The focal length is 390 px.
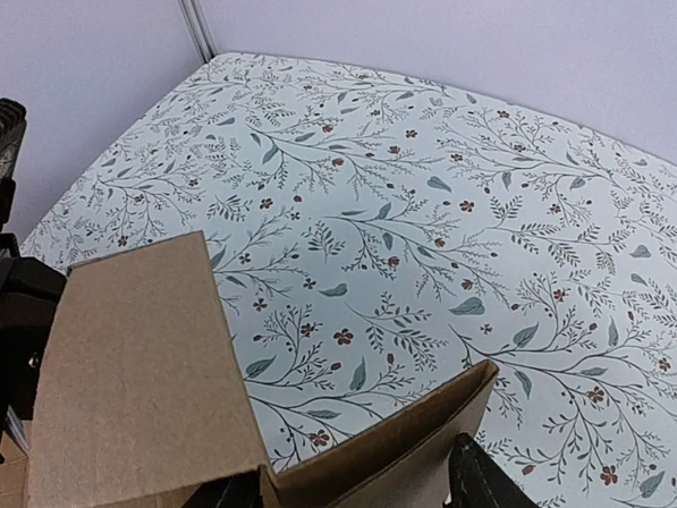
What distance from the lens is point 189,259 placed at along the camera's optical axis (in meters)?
0.131

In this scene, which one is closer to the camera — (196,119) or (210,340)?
(210,340)

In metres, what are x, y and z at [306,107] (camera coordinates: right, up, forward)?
(-0.050, 0.226, 0.566)

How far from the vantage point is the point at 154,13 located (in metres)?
0.616

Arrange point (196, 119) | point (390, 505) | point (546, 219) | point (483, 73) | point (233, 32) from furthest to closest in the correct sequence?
point (233, 32) → point (196, 119) → point (483, 73) → point (546, 219) → point (390, 505)

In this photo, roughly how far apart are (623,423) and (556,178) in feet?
0.974

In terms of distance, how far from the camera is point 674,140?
0.388m

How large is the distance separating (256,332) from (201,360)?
11.10 inches

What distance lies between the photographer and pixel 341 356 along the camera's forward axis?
34.2 centimetres

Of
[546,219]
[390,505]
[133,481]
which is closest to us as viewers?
[133,481]

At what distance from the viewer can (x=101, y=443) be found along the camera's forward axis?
0.071 m

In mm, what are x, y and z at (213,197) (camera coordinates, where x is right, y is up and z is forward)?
(-163, 73, 484)

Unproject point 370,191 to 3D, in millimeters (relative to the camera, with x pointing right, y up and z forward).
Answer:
(37, 74, 448)

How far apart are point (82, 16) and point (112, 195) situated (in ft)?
1.136

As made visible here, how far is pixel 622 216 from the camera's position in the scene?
1.236 ft

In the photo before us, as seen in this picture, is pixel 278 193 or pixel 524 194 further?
pixel 278 193

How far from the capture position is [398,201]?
0.434m

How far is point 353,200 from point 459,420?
371mm

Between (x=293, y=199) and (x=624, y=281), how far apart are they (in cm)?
39.2

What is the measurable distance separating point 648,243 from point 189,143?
65.3cm

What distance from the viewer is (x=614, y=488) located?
22.9cm

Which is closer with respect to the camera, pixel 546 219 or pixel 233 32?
pixel 546 219

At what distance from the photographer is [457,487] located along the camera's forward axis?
0.081m
